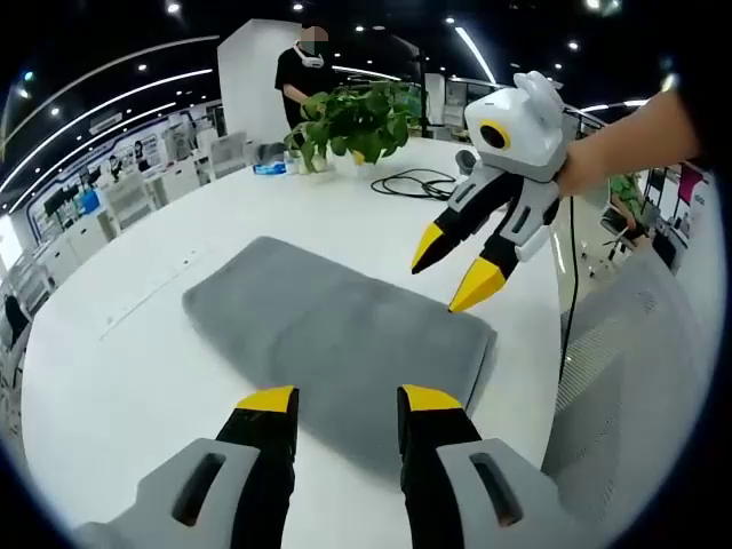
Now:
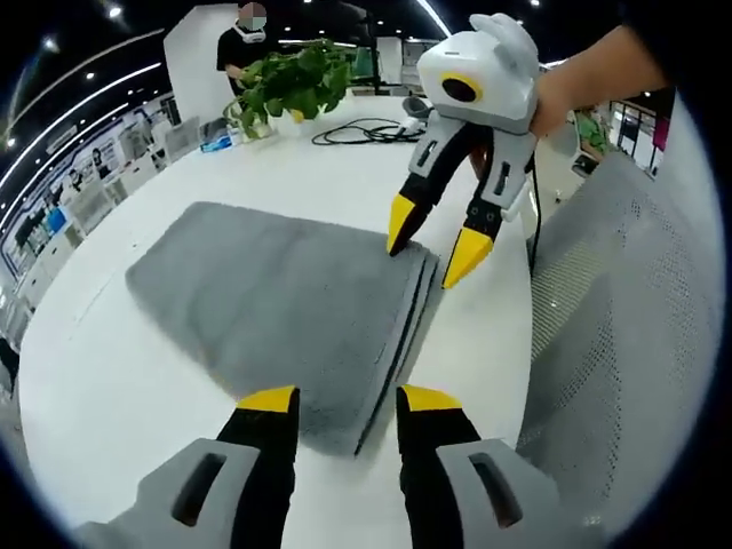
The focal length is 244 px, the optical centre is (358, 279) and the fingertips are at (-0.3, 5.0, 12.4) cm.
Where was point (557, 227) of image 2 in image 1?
[589, 308]
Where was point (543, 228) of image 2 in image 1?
[578, 306]
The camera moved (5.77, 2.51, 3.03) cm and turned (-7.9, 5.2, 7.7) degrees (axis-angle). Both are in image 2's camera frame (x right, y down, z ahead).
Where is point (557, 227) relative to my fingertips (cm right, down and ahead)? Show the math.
In image 1: (589, 308)
Lens distortion: too large to triangulate
Depth by eye ≈ 19.5 cm
Right of the camera ≈ 21.9 cm
Down from the camera ≈ -5.7 cm
From the fingertips = (right, down, depth) − fingertips = (21.9, -5.7, 19.5) − (-0.3, 5.0, 12.4) = (22.2, -10.7, 7.1) cm
If I closed now, would that point be between the fingertips? no
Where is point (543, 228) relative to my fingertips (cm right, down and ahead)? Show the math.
In image 1: (578, 306)
Lens distortion: too large to triangulate
Depth by eye ≈ 21.8 cm
Right of the camera ≈ 21.7 cm
Down from the camera ≈ -6.0 cm
From the fingertips = (right, down, depth) − fingertips = (21.7, -6.0, 21.8) − (-0.3, 5.0, 12.4) = (22.0, -11.0, 9.4) cm
If I closed now, would that point be between the fingertips? no
